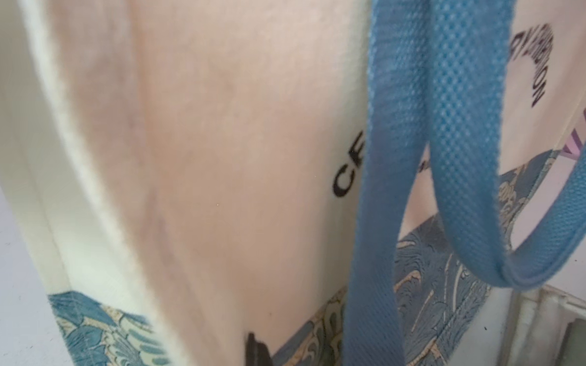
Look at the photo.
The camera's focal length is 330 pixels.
Query: Depth of the point at (x=79, y=346) from the viewer? Reply in plain English.
Result: Along the camera's viewing axis, the point at (x=79, y=346) is 0.14 metres out.
Query: In this picture, how far from the camera is the point at (x=248, y=351)? Reply in plain English.
Result: The point at (x=248, y=351) has a depth from the camera of 0.08 metres.
Query: Would you say the point at (x=278, y=99) or the point at (x=286, y=359) is farther from the camera? Reply in plain English.
Result: Of the point at (x=278, y=99) and the point at (x=286, y=359), the more remote from the camera is the point at (x=286, y=359).
Query: How far off is the point at (x=315, y=41) from whoever took this picture? Reply in plain English.
Result: The point at (x=315, y=41) has a depth from the camera of 0.07 metres.
Query: Checking: how far is the point at (x=292, y=35) from my camera right now? Reply in plain English.
Result: The z-distance from the camera to the point at (x=292, y=35) is 0.07 metres.
